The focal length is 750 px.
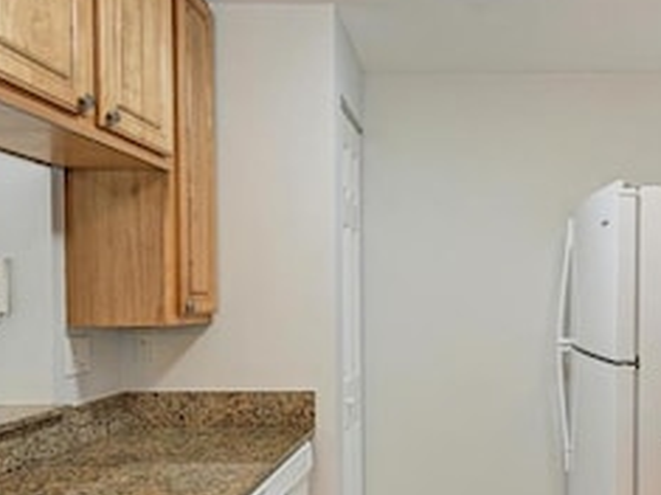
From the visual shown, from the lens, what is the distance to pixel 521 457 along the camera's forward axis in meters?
3.13

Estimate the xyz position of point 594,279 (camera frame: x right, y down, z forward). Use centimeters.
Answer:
(88, 11, 237)

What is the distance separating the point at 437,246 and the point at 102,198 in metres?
1.44

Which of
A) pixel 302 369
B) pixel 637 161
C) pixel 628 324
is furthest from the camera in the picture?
pixel 637 161

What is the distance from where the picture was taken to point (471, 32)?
271cm

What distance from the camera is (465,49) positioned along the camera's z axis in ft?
9.53

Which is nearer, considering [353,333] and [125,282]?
[125,282]

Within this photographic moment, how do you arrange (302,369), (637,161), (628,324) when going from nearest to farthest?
1. (628,324)
2. (302,369)
3. (637,161)

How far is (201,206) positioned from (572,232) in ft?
4.31

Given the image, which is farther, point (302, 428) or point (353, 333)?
point (353, 333)

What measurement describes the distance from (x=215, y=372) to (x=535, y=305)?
140 cm

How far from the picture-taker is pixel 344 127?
2843mm

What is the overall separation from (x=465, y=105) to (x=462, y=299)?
844mm

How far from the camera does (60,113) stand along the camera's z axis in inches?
67.2

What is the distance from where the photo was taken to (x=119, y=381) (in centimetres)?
262

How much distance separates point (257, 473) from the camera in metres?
1.89

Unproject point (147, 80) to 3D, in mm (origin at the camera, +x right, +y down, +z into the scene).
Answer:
(-454, -431, 2106)

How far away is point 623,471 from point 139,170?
168cm

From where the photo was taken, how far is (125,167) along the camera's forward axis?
228 centimetres

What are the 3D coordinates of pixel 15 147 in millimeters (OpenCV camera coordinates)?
(-759, -241, 2056)

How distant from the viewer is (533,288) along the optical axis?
124 inches

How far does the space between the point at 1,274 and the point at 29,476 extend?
0.62 m

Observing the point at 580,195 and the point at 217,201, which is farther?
the point at 580,195
